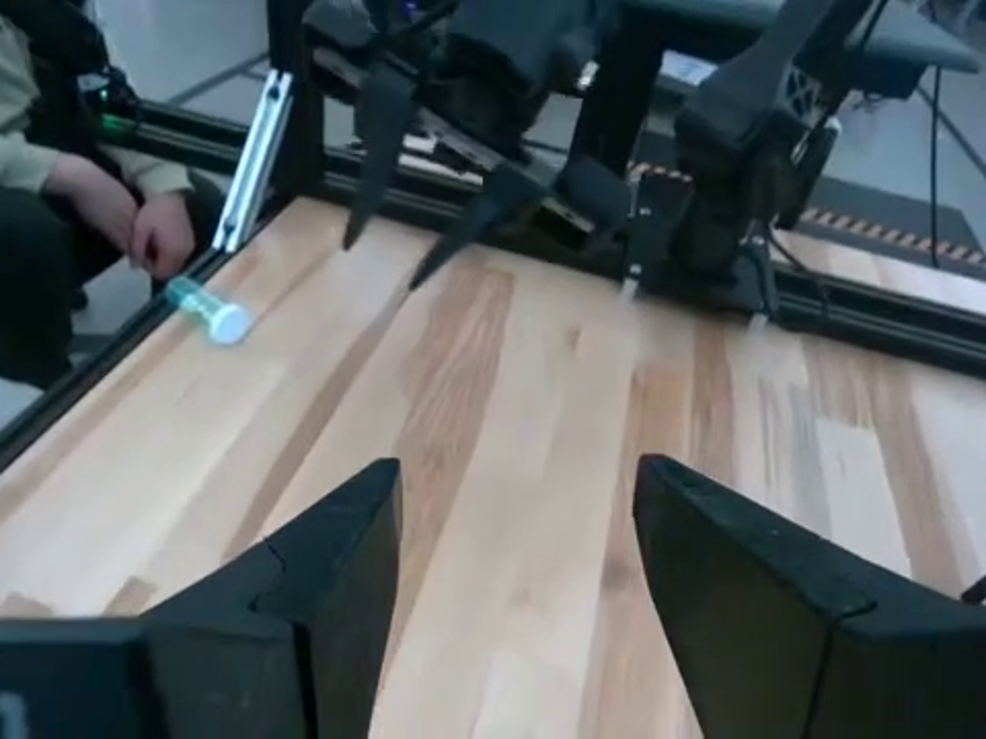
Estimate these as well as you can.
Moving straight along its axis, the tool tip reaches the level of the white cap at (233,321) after 34 centimeters.
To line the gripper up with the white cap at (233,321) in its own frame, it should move 17 centimeters to the left and 7 centimeters down.
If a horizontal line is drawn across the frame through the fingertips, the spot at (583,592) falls below it.
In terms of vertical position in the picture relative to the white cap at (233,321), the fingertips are further down.
